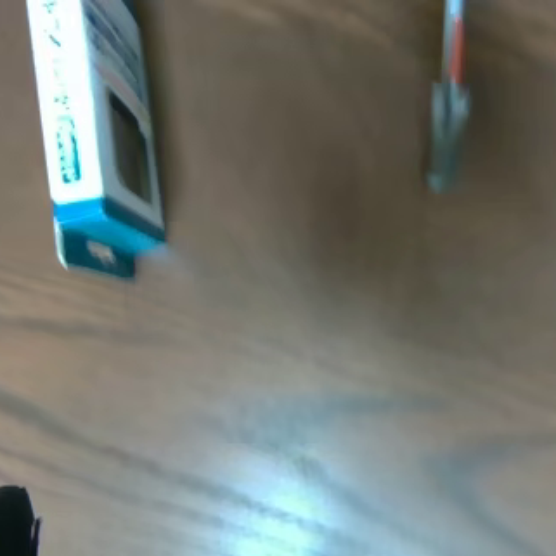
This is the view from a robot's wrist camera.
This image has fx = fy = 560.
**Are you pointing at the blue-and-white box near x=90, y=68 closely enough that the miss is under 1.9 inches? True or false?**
False

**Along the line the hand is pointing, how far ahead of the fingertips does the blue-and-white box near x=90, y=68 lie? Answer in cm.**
18.1 centimeters

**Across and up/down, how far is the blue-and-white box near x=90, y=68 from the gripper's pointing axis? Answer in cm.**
10.1 centimeters left; 6.1 centimeters up

